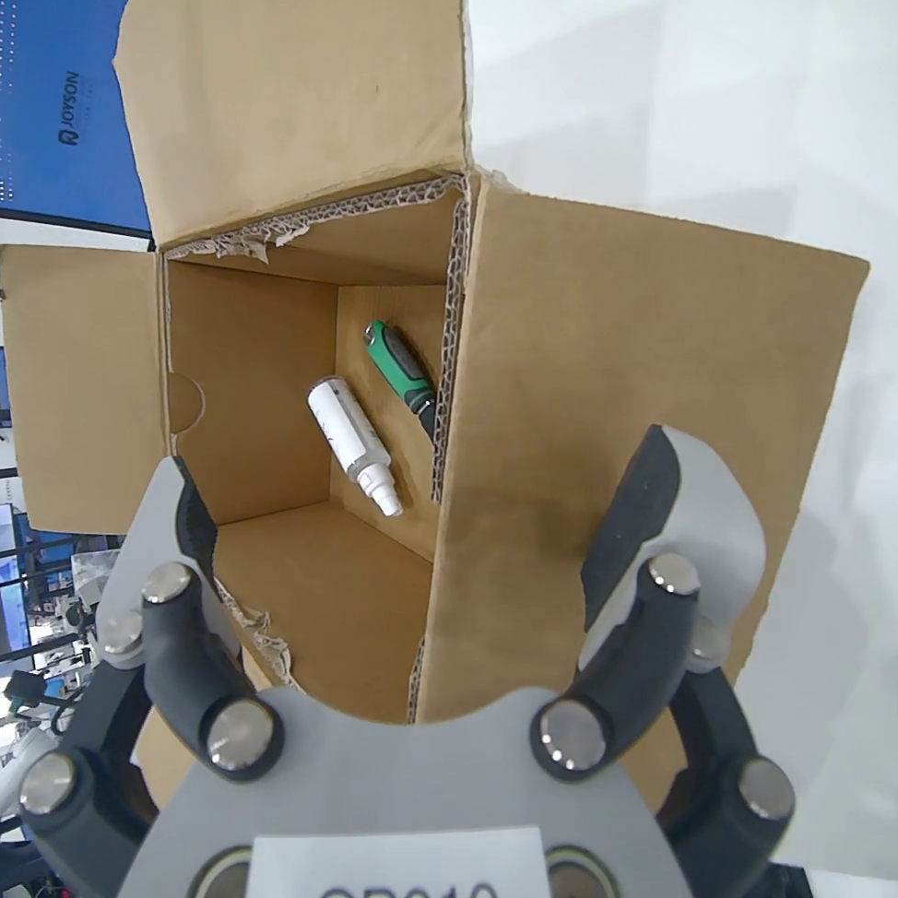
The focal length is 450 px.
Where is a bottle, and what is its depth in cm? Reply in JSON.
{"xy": [345, 438], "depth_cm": 34.7}
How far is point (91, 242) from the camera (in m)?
2.663
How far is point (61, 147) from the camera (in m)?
2.096
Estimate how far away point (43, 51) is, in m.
1.683
